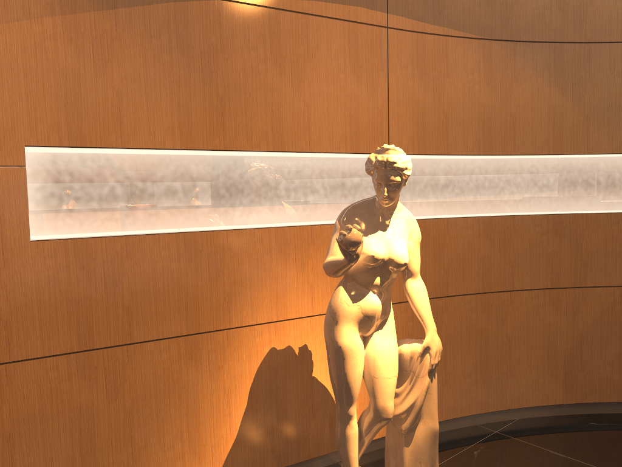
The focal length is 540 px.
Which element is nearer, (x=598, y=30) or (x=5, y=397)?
(x=5, y=397)

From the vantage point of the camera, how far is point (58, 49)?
2328 millimetres

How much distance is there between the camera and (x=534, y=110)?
3.62 metres

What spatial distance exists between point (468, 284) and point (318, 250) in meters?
1.16

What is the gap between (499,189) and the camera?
3.60 metres

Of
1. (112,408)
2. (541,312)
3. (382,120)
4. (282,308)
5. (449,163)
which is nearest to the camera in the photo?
(112,408)

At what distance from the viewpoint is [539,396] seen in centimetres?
378

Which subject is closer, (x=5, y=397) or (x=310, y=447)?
(x=5, y=397)

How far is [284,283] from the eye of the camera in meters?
2.95

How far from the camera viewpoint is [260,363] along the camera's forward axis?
2.90 meters

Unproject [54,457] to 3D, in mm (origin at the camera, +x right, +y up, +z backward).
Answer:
(-1147, -1003, -2413)

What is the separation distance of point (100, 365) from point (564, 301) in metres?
3.02

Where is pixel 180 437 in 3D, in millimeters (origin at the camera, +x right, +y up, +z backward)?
(-656, -1021, -2699)

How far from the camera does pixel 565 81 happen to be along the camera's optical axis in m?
3.63

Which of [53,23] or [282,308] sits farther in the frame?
[282,308]

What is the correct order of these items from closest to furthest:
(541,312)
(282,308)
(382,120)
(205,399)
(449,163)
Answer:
(205,399)
(282,308)
(382,120)
(449,163)
(541,312)

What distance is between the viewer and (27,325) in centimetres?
233

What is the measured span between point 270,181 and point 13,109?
1.23 m

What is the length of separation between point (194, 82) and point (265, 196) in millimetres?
674

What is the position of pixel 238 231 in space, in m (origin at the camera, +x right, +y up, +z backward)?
(-0.38, 0.01, -2.79)

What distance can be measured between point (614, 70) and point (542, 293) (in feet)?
5.21

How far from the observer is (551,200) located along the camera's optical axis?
369cm

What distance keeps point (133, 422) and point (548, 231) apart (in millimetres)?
2869
